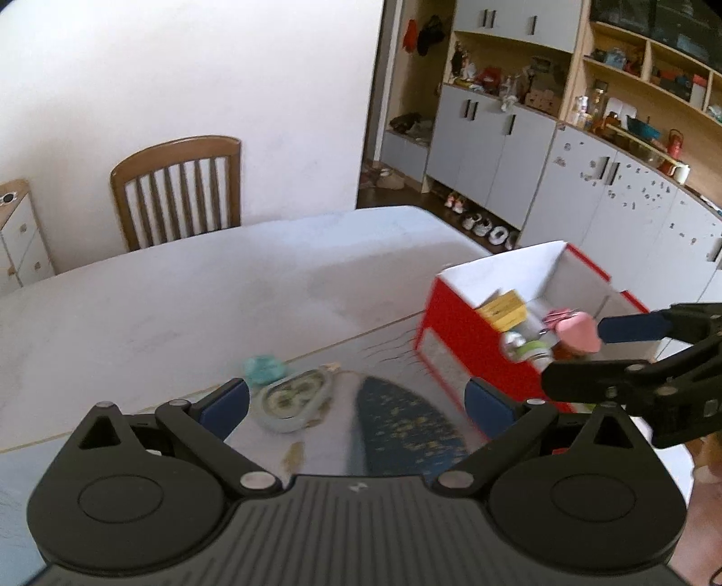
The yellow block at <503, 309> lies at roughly 39 cm from the camera.
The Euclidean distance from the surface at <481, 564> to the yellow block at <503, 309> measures 39 cm.
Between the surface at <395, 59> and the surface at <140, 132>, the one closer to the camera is the surface at <140, 132>.
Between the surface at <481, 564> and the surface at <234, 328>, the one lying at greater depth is the surface at <234, 328>.
